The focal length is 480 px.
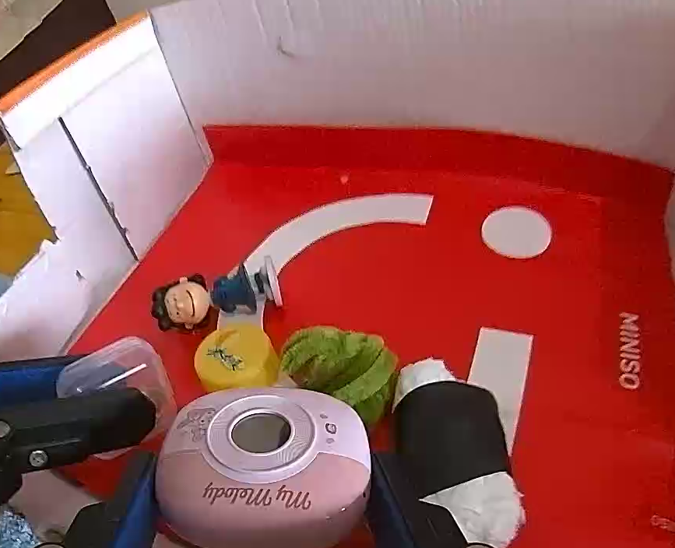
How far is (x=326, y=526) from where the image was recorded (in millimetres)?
91

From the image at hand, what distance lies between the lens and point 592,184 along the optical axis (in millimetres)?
201

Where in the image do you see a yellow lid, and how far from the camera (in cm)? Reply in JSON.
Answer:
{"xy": [237, 358], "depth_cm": 16.0}

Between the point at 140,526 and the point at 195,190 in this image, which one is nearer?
the point at 140,526

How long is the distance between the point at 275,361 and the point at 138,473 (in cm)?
7.7

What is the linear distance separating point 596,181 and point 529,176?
0.110 ft

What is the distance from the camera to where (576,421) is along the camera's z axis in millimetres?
138

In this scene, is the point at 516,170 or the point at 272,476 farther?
the point at 516,170

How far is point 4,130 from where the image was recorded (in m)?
0.15

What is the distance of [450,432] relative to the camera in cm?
12.3

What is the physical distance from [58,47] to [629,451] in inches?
62.49

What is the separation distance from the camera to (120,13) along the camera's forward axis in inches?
53.10

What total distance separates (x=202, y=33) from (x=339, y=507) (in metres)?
0.22

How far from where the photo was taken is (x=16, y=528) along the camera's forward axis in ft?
0.42

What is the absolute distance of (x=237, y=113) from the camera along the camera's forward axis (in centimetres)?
25.0

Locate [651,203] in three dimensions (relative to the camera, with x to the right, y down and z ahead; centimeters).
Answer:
(14.8, -3.8, 19.0)

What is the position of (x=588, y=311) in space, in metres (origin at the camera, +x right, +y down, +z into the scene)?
(0.097, 0.011, 0.167)

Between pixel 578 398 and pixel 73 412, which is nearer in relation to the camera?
pixel 73 412

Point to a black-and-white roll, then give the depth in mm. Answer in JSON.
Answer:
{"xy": [459, 444], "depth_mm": 120}
